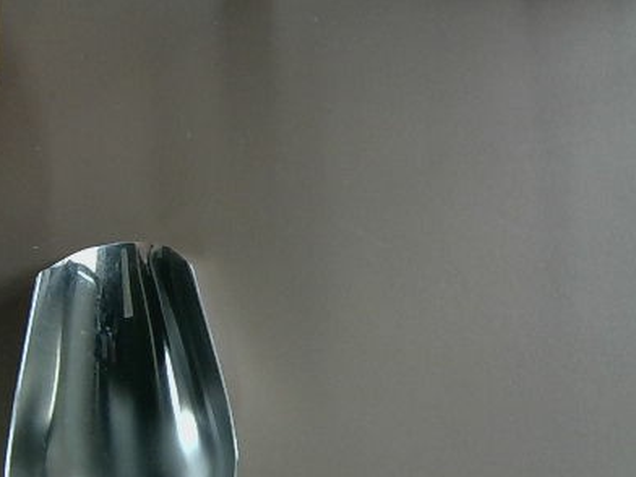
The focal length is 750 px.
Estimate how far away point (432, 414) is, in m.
0.359
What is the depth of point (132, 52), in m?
0.358
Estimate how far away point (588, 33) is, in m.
0.367
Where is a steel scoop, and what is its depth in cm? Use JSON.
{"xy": [120, 468], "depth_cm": 32.7}
